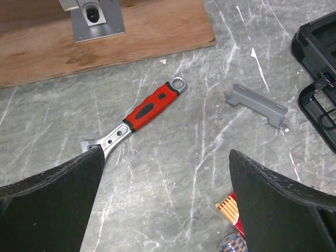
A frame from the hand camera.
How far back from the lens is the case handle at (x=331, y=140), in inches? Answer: 14.4 in.
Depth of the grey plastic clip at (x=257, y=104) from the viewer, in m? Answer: 0.398 m.
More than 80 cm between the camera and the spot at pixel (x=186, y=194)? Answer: No.
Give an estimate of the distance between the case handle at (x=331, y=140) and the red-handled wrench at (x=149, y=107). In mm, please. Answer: 310 mm.
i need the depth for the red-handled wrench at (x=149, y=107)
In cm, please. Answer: 39.3 cm.
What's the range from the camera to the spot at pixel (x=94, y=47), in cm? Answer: 44.1 cm.
